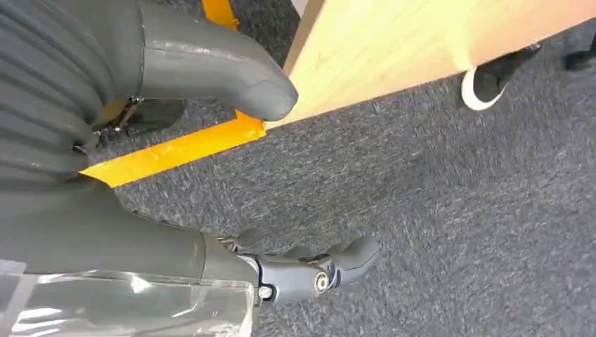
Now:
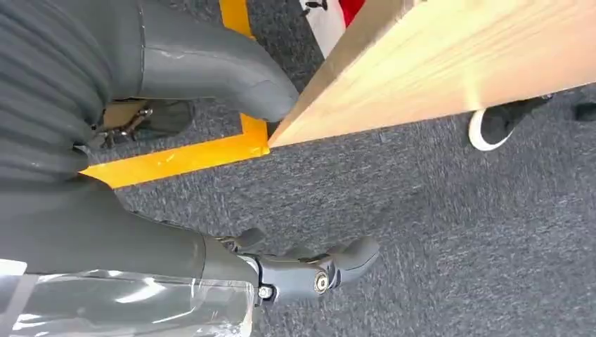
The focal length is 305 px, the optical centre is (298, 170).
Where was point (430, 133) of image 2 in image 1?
[423, 98]
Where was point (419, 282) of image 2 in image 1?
[428, 248]
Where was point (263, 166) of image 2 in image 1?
[261, 148]
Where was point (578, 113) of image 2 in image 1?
[568, 63]
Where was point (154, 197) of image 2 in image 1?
[156, 191]
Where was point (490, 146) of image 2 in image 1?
[485, 105]
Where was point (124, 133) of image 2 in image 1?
[117, 129]
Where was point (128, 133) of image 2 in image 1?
[121, 129]
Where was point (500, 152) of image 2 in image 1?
[495, 110]
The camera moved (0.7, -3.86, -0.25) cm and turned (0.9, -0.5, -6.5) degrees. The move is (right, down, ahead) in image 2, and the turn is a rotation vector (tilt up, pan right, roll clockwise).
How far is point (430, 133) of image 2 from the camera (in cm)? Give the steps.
Same point in image 1: (423, 98)
Lens distortion: small
Without the rotation = (423, 98) rotated by (-0.9, 0.5, 6.5) degrees = (433, 118)
Parallax in y = 118 - 133 = -15 px
Pixels from centre = 118 - 170 = -52 px
Depth = (focal length · move down - pixels from centre · move ahead) / parallax = (305 · (-3.86) - (-52) · (-0.25)) / (-15) = (-1177.3 - 13) / (-15) = -1190.3 / (-15) = 79.4 cm
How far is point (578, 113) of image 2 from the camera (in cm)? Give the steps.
Same point in image 1: (568, 63)
Lens distortion: small
Without the rotation = (568, 63) rotated by (-0.9, 0.5, 6.5) degrees = (582, 99)
Parallax in y = 99 - 113 = -14 px
Pixels from centre = 99 - 170 = -71 px
Depth = (focal length · move down - pixels from centre · move ahead) / parallax = (305 · (-3.86) - (-71) · (-0.25)) / (-14) = (-1177.3 - 17.75) / (-14) = -1195.05 / (-14) = 85.4 cm
